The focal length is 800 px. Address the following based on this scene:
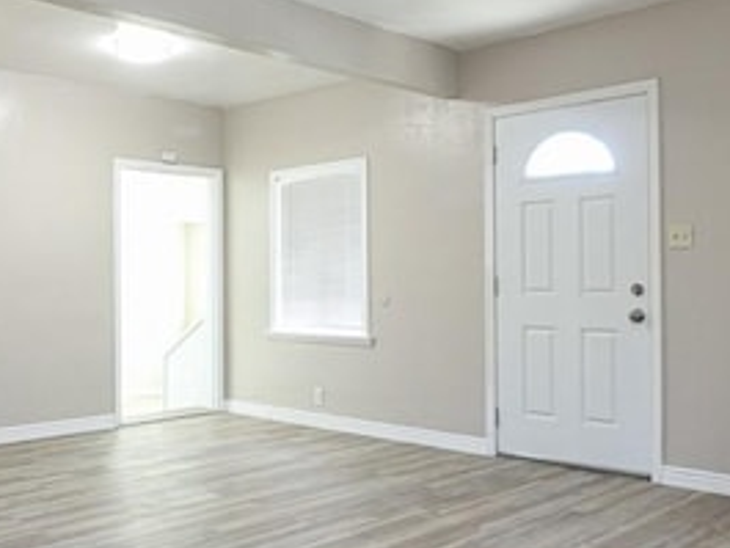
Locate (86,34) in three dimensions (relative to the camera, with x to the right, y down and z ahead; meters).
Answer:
(-1.74, -1.49, 4.84)

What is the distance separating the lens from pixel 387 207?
240 inches

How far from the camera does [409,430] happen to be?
591cm

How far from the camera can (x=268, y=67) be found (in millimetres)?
5788

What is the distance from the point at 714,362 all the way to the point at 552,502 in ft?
3.93

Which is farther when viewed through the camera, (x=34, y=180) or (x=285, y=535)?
(x=34, y=180)

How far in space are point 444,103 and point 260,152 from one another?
75.2 inches

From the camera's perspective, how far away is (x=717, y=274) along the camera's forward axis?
15.2 feet

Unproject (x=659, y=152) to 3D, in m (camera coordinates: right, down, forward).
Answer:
(1.64, -0.69, 4.80)

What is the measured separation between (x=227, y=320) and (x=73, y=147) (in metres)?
2.09

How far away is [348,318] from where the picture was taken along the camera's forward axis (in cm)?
641

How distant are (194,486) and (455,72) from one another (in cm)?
324

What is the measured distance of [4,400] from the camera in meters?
5.55

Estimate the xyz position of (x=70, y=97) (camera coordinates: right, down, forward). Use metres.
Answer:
(-2.30, -1.37, 6.01)

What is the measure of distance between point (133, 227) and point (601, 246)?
6.34 m

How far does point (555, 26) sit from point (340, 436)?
3216mm

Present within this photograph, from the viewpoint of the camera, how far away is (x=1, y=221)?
18.3 ft

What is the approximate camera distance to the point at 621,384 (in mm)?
4949

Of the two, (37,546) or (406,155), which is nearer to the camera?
(37,546)

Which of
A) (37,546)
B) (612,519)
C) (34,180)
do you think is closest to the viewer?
(37,546)

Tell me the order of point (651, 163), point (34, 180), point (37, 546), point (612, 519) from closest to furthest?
point (37, 546) → point (612, 519) → point (651, 163) → point (34, 180)

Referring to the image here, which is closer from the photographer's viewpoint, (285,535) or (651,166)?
(285,535)

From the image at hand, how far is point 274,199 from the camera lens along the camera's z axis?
22.5 ft
